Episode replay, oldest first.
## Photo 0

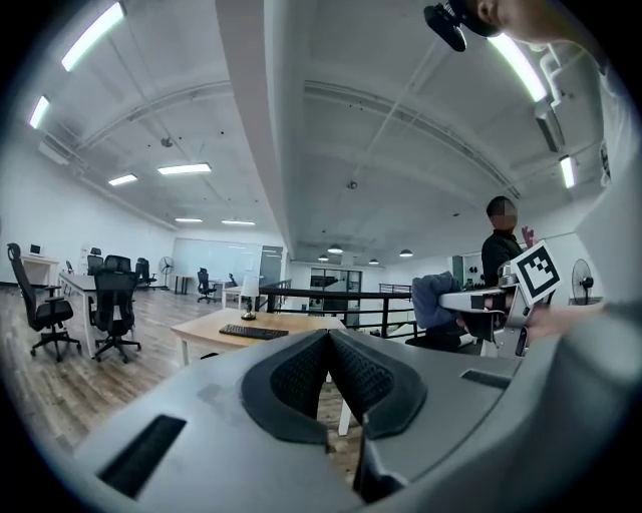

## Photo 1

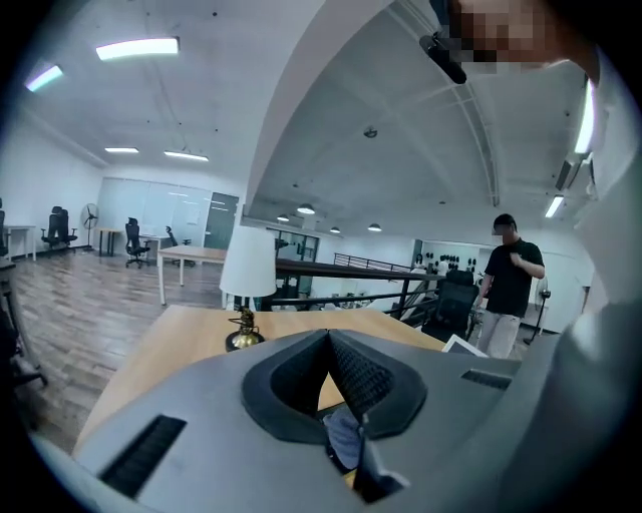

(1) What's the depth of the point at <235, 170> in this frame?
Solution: 13.0 feet.
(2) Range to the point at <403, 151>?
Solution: 8.3 feet.
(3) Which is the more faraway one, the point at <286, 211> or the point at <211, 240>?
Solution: The point at <286, 211>.
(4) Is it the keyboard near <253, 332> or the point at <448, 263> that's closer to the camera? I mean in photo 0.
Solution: The keyboard near <253, 332>.
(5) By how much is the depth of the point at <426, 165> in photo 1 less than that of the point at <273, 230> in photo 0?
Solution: 10.4 feet.
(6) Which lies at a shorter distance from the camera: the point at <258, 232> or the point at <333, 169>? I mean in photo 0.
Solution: The point at <333, 169>.
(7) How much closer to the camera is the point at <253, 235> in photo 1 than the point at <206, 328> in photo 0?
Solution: 1.4 feet.
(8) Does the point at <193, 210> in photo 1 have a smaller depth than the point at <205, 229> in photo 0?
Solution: Yes.
